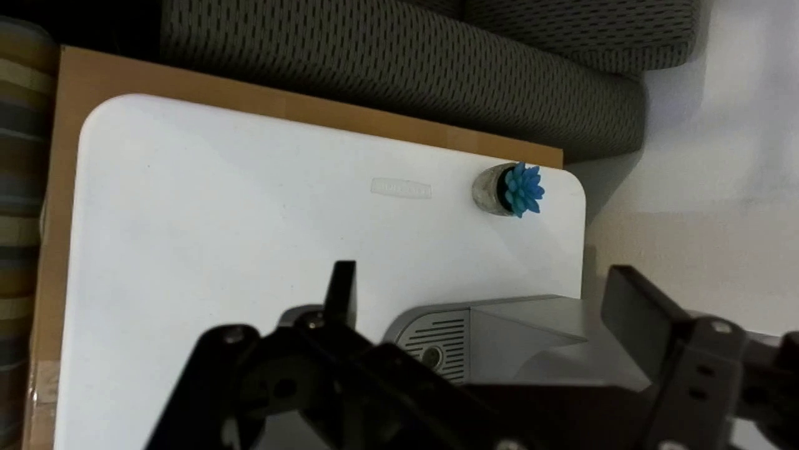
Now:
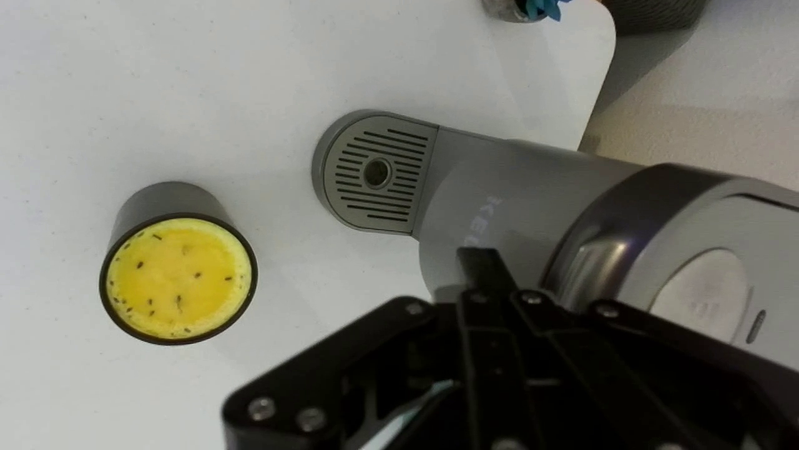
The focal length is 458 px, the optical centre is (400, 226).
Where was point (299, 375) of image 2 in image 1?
on the gripper
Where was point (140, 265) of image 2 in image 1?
out of view
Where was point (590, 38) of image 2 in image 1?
[564, 197]
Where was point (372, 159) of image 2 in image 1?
[426, 349]
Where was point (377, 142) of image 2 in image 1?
[427, 335]
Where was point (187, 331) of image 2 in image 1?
out of view
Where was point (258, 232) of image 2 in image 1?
hidden
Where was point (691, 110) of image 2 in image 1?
[664, 215]
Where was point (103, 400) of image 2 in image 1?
out of view
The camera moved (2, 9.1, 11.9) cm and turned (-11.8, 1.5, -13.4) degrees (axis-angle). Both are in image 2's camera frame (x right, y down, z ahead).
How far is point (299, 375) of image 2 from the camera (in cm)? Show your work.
In image 1: it moves with the camera, so can't triangulate
Depth by eye ≈ 9.4 cm
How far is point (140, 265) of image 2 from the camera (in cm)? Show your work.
In image 1: out of view, so can't triangulate
Depth by eye ≈ 28.3 cm
